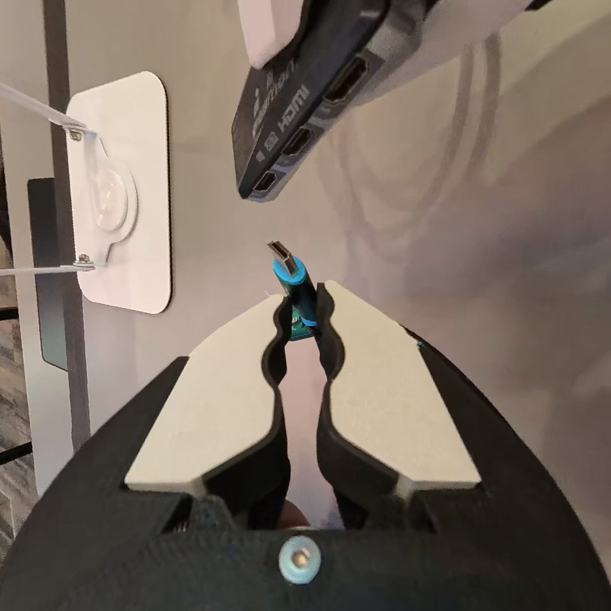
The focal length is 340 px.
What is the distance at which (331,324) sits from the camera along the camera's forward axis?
104 mm

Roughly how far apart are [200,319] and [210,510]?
0.952 ft

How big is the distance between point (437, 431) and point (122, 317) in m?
0.402

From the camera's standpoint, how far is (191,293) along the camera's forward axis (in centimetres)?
33.3

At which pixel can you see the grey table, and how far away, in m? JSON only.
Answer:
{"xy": [514, 265], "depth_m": 0.199}

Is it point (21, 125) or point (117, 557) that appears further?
point (21, 125)

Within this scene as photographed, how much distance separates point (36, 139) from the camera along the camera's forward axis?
44.2 centimetres

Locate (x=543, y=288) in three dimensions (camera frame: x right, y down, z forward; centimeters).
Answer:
(13.2, -0.9, 19.4)

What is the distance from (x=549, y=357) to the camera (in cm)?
19.5

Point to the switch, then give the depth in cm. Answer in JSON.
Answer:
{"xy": [309, 96], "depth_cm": 9.5}

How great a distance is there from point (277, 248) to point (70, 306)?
43.8 cm

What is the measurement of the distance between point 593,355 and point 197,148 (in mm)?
324

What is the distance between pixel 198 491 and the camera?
0.060 meters

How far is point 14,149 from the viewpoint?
0.474 m

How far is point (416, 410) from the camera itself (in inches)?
2.99

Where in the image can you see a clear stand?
(123,194)

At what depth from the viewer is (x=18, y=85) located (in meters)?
0.449

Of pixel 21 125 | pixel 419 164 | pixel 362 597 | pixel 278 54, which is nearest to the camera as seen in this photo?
pixel 362 597

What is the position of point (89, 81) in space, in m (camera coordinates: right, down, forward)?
(-0.230, -0.236, 0.375)
